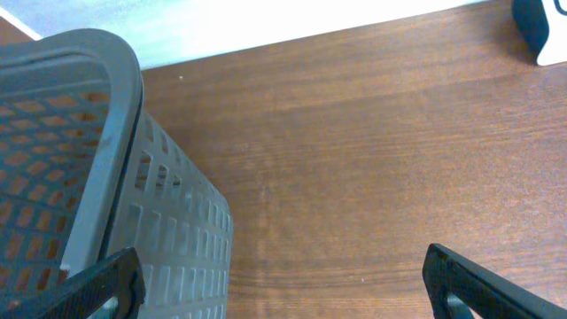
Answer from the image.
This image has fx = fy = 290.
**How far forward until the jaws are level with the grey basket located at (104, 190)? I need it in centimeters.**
4.9 cm

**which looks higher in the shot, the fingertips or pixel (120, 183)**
Pixel (120, 183)

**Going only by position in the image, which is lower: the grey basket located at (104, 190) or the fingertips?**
The fingertips

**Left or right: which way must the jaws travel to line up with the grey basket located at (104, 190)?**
Left

